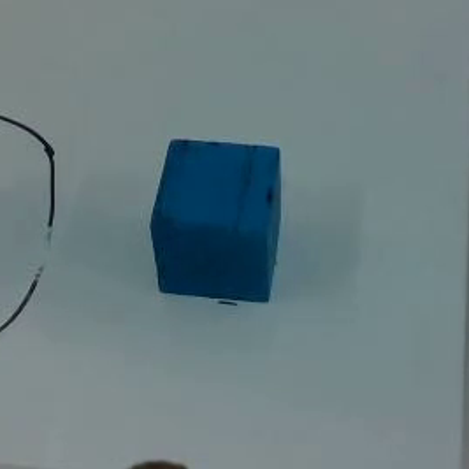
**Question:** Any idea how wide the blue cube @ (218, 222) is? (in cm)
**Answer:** 5.3cm.

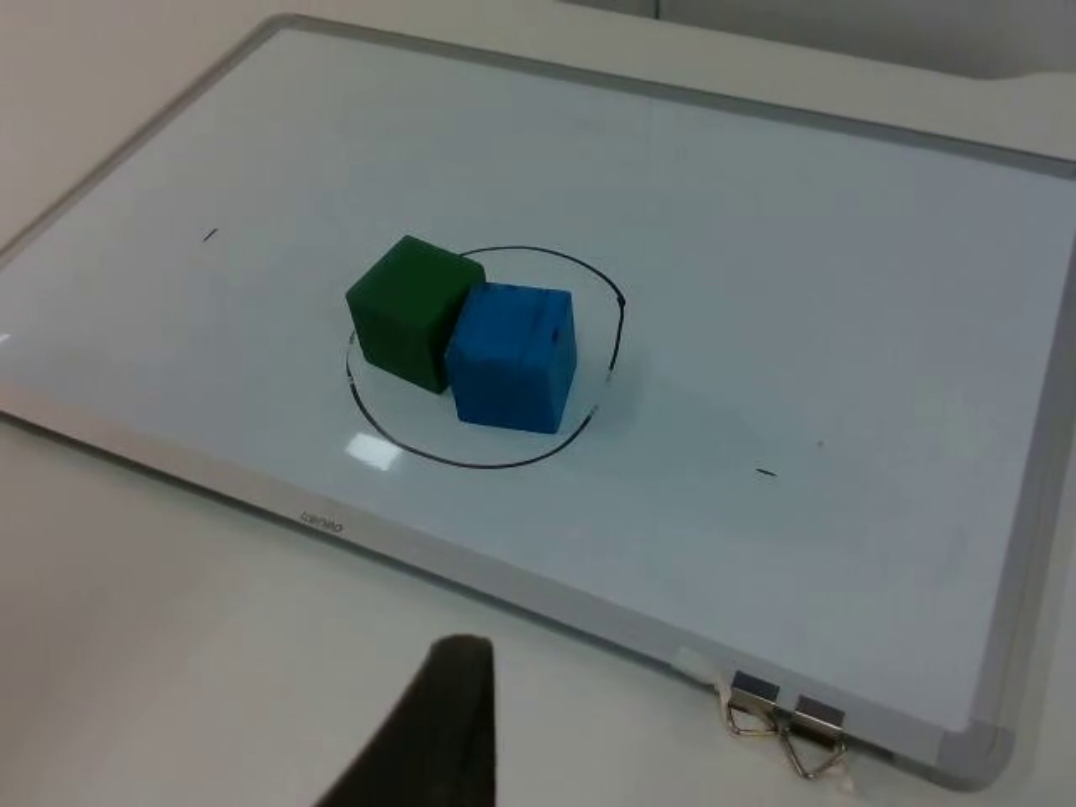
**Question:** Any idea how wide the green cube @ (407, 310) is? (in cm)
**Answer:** 5.4cm.

